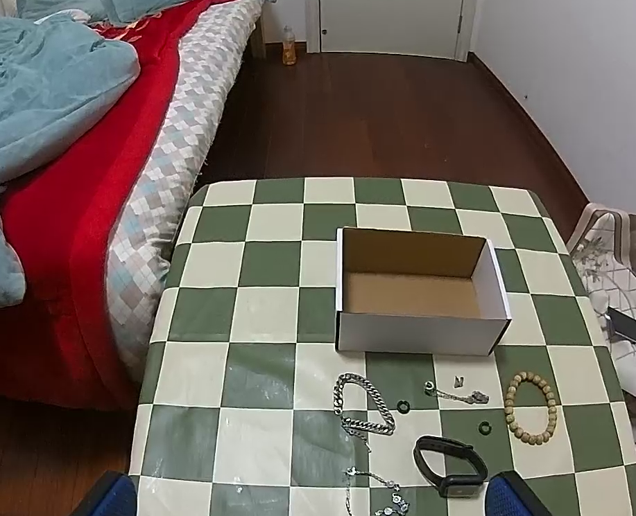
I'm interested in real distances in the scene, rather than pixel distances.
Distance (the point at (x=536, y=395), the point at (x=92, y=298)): 21.8 in
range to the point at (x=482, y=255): 18.7 in
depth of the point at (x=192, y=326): 18.3 in
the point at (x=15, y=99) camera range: 25.6 in
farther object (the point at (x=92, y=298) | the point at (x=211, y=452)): the point at (x=92, y=298)
